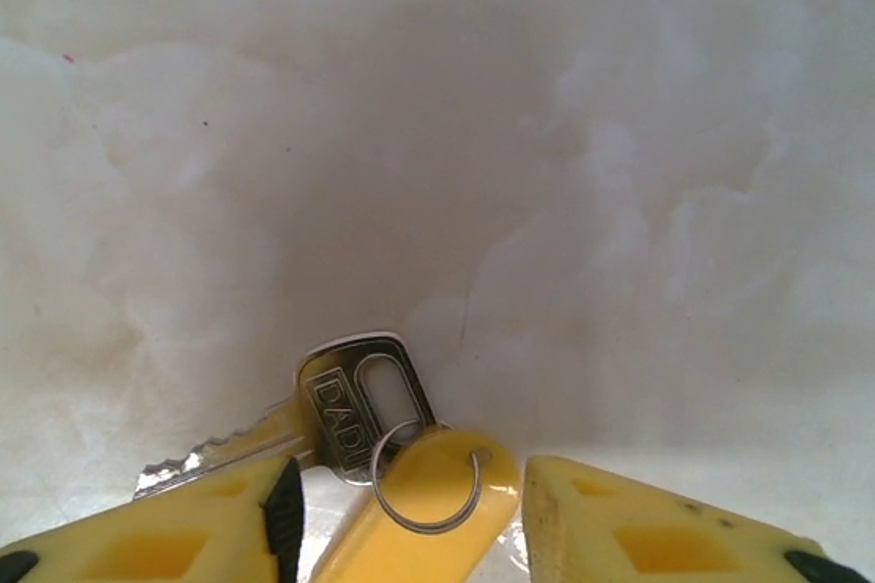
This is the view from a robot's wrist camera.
does the yellow tag at (408, 537) sit within 3 cm of the gripper's straight-ahead line? (yes/no)
yes
which way does the yellow tag at (408, 537) move in the image to get to the keys at (357, 395), up or down?
up
